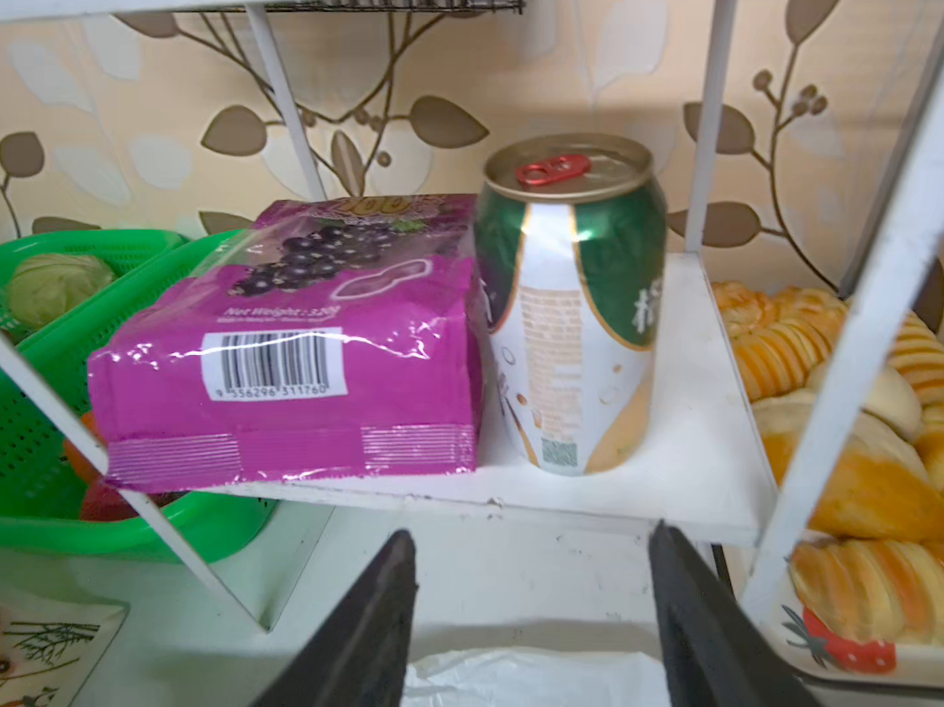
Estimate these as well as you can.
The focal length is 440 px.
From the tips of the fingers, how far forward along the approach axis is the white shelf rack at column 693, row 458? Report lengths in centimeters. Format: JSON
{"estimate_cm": 8}
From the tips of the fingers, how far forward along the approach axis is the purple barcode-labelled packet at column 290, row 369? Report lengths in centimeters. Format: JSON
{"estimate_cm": 7}
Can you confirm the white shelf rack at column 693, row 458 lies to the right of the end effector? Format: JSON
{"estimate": true}
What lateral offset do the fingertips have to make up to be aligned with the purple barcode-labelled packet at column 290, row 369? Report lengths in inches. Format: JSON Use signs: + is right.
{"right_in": -3}
